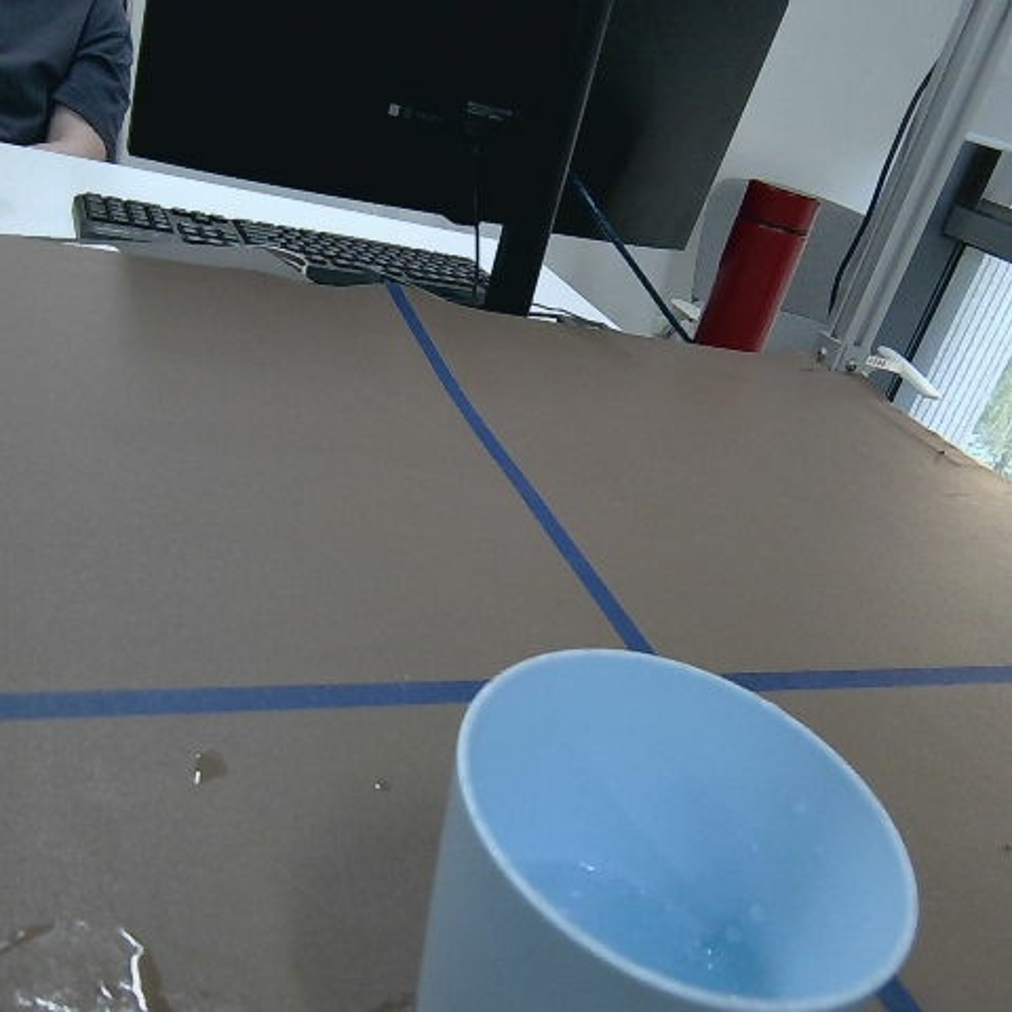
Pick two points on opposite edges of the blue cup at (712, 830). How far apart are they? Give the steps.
Physical size ≈ 7.7 cm
Opposite edges: (443, 830), (894, 830)
Size in pixels = 894 - 443 = 451 px
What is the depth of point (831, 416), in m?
0.685
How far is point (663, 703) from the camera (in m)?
0.194
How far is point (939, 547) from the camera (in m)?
0.526
